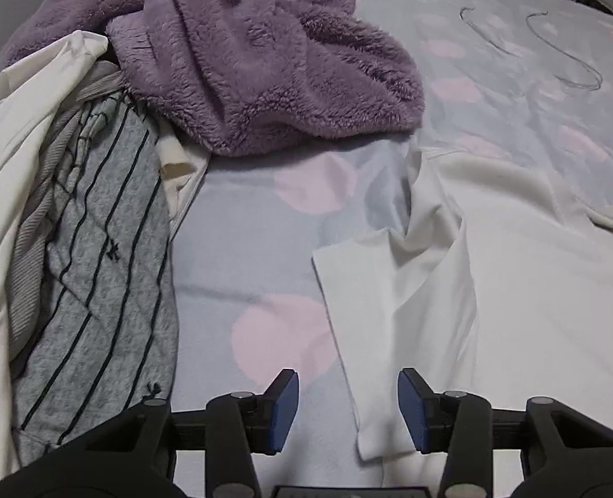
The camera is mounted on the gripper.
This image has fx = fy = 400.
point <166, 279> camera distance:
11.0 inches
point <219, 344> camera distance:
10.2 inches
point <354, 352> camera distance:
9.8 inches
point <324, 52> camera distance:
14.5 inches
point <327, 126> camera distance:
13.6 inches
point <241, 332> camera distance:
10.4 inches
